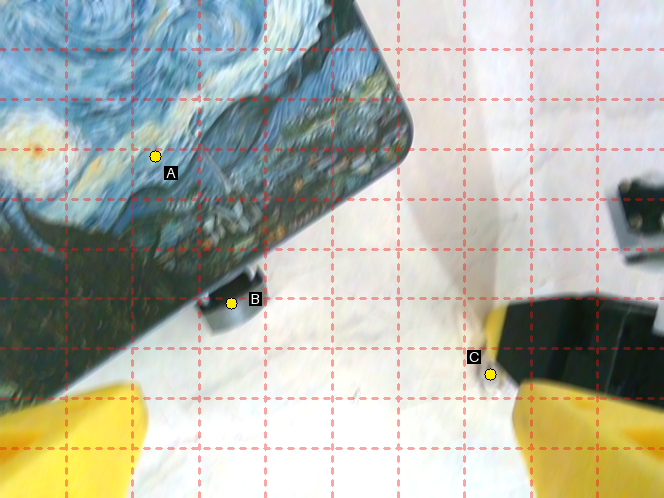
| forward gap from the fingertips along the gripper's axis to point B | 8.1cm |
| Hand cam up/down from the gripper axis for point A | up |
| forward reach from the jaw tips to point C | 14.3cm |
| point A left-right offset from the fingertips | left: 5.1cm |
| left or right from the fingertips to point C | right |
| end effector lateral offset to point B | left: 4.2cm |
